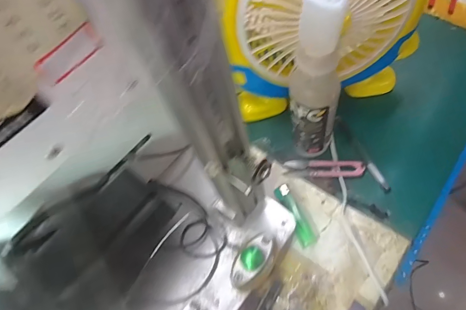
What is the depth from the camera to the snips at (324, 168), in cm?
42.4
